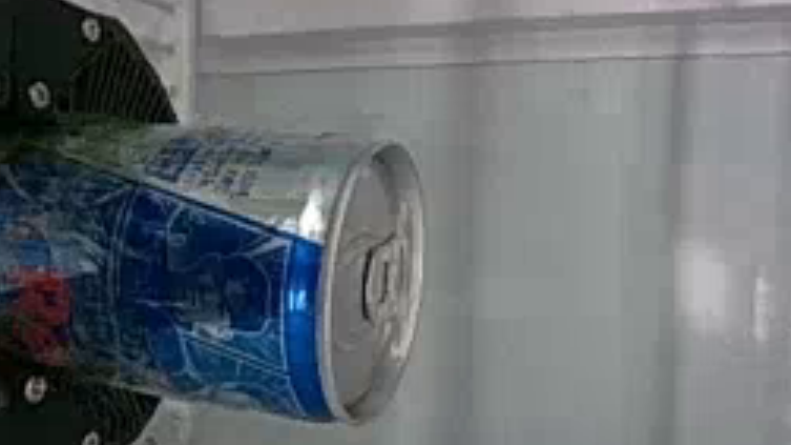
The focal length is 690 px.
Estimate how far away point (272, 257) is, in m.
0.11
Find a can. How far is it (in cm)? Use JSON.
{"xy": [190, 260], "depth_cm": 11.8}
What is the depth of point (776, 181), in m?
0.24
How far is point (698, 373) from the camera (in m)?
0.25
